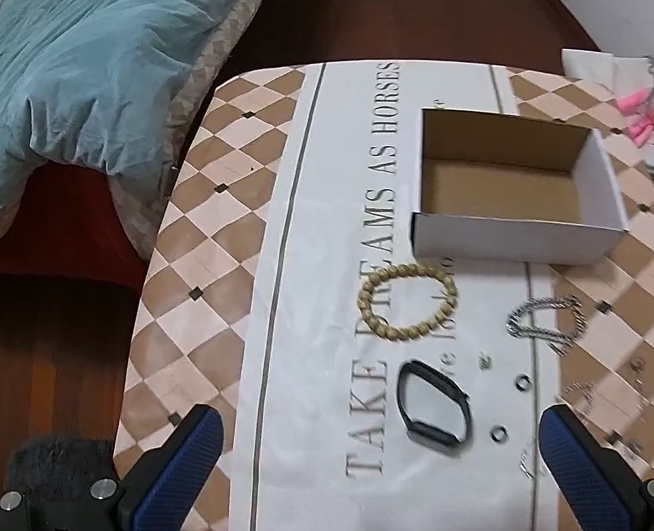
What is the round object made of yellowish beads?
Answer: A beaded bracelet
Depth to the surface at 557,9, please. Report lengths in meters. Digits only.
Answer: 1.18
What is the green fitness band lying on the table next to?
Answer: The fitness band is black, not green, and it lies near the beaded bracelet and two small dark rings.
am i right that the surface at 261,379 is further from camera than the surface at 66,378
Reply YES or NO.
Answer: NO
between the surface at 625,486 and the cardboard box at 514,239 which is further from camera
Answer: cardboard box at 514,239
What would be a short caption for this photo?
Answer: Jewelry and an open box on a table
